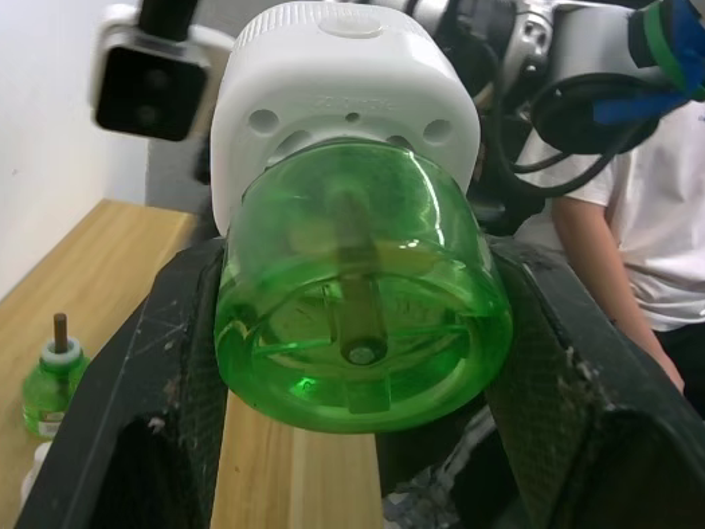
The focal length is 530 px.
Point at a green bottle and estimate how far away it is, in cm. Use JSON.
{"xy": [363, 317], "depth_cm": 7.0}
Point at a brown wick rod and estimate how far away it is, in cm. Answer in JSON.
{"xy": [61, 340], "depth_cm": 29.4}
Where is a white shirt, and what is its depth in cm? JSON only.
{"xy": [668, 192], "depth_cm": 82.9}
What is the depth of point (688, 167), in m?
0.815
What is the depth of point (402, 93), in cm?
10.0
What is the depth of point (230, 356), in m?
0.072
